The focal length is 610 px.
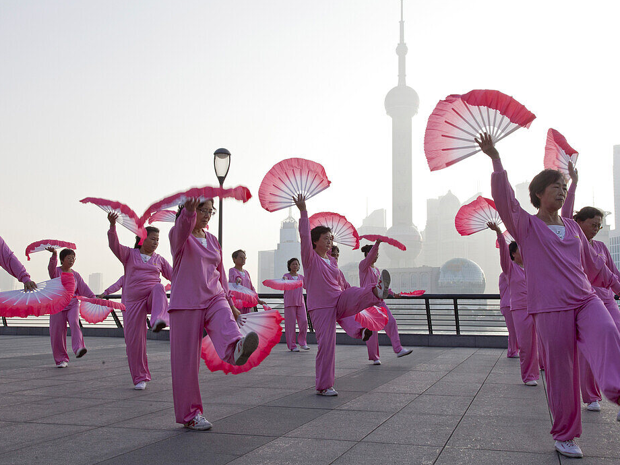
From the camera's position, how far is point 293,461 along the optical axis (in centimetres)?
383

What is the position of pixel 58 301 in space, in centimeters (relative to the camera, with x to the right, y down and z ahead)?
(-275, 76, 674)

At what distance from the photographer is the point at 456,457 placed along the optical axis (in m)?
3.91

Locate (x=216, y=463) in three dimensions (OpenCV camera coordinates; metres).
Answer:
(-0.59, 1.45, 3.82)

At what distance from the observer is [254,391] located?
7103 millimetres

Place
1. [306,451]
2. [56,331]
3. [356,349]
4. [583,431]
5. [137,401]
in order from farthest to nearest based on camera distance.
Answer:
[356,349] > [56,331] > [137,401] > [583,431] > [306,451]

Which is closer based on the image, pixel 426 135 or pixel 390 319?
pixel 426 135

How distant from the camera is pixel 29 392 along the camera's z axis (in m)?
7.22

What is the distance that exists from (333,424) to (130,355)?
142 inches

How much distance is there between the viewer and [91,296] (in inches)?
388

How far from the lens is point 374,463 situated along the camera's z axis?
3.75m

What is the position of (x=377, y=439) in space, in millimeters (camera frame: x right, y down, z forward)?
(497, 1520, 4435)

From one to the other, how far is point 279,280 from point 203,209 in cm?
593

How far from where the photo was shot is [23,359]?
11.6 meters

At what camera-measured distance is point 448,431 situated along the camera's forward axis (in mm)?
4724

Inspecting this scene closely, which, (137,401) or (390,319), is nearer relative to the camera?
(137,401)

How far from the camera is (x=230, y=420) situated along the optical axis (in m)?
5.34

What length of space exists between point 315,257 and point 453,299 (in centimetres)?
885

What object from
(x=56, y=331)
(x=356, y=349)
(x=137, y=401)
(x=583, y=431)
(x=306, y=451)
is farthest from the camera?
(x=356, y=349)

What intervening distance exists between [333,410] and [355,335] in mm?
2477

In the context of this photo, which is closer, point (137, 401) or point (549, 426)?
point (549, 426)

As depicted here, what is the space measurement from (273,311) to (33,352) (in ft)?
30.7

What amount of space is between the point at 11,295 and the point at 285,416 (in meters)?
3.14
